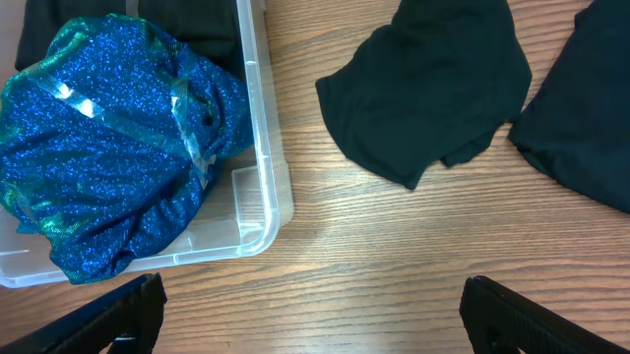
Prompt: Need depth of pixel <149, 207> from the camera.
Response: 286 millimetres.

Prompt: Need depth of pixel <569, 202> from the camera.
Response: 323 millimetres.

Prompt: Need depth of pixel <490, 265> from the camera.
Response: 331 millimetres.

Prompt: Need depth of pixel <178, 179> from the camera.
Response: 295 millimetres.

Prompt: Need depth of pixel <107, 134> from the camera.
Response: 268 millimetres.

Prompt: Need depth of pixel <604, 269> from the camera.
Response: 311 millimetres.

